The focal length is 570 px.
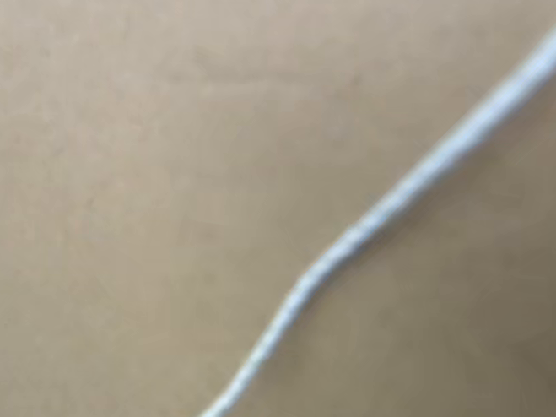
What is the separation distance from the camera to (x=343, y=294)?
0.065m

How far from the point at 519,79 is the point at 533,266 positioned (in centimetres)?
1.5

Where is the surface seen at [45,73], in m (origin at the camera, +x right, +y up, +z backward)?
(-0.030, 0.016, -0.068)

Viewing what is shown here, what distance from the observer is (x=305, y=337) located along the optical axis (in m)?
0.068

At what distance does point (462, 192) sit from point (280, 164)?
0.017 metres

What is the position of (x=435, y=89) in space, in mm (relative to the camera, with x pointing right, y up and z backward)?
(13, 10, -55)

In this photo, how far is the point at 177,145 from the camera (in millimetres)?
66

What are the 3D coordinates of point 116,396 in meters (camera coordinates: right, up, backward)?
(-0.023, -0.025, -0.079)

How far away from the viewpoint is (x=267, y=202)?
2.54 inches

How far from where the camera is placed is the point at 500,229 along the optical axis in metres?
0.058

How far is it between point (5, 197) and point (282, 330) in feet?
0.142

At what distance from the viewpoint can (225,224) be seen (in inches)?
2.64

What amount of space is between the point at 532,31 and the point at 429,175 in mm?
13

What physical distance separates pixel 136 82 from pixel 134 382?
0.039m

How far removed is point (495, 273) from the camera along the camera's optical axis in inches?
2.34

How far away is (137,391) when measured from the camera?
7.7cm

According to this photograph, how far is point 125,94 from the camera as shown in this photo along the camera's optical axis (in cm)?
6.5
